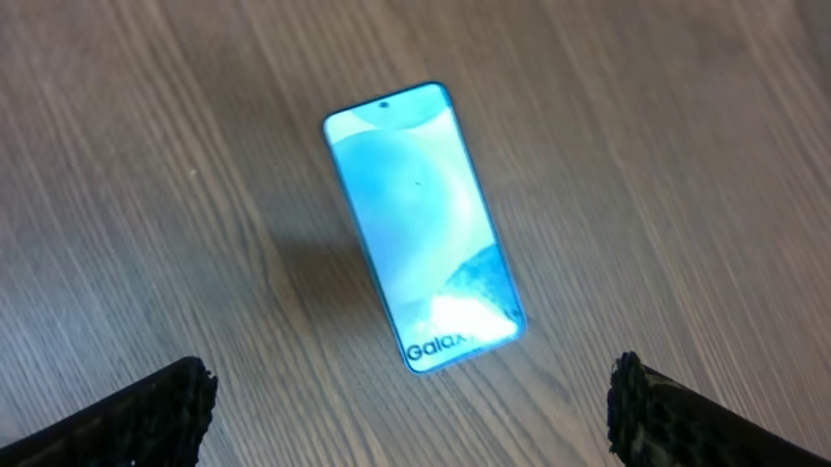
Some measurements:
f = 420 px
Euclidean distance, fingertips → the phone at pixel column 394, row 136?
177 mm.
